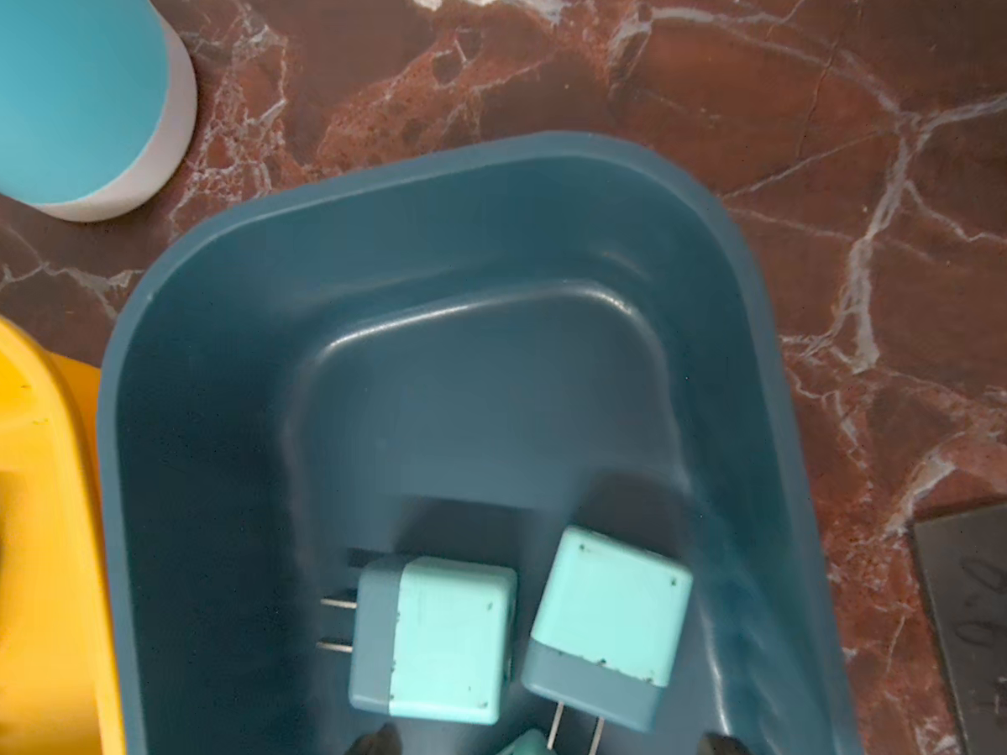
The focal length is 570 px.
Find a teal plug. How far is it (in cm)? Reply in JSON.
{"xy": [430, 650], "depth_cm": 16.6}
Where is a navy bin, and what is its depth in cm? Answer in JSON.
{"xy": [453, 353], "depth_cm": 19.6}
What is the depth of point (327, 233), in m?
0.150
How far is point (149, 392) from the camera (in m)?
0.148
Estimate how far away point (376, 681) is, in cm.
16.7
